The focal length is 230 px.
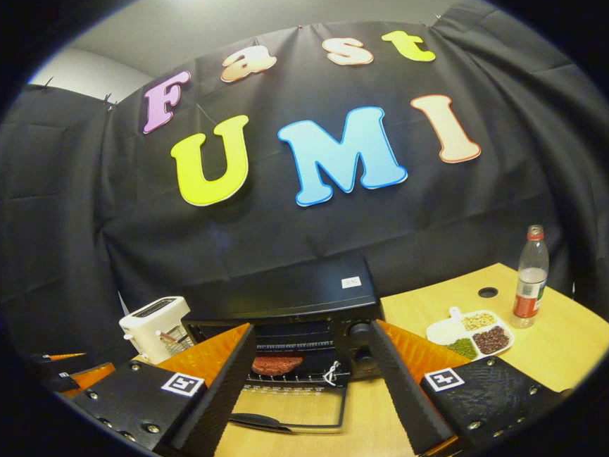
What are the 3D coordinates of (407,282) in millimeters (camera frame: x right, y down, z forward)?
(294, 176, 588)

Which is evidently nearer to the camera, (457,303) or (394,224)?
(457,303)

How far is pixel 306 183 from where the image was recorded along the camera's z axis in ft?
2.04

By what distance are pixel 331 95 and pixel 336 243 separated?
20.40 inches

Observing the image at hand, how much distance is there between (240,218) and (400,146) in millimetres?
531

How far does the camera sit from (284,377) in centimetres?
30.5

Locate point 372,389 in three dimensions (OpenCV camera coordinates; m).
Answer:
(0.108, 0.296, 0.267)

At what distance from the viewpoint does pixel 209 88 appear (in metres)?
0.66

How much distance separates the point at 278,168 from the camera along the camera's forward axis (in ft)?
2.10

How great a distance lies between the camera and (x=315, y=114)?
605 millimetres

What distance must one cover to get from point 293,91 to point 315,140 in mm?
228

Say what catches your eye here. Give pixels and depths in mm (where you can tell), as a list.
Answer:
- table [560,340]
- oven [292,291]: 366 mm
- bottle [531,277]
- food [276,363]: 318 mm

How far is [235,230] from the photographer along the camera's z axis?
679 millimetres

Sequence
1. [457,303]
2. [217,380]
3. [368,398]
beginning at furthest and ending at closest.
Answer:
[457,303] > [368,398] > [217,380]

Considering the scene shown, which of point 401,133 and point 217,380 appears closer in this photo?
point 217,380

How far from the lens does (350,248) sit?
61.5cm

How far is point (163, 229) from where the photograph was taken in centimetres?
72.2

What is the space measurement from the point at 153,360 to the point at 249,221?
0.53 metres
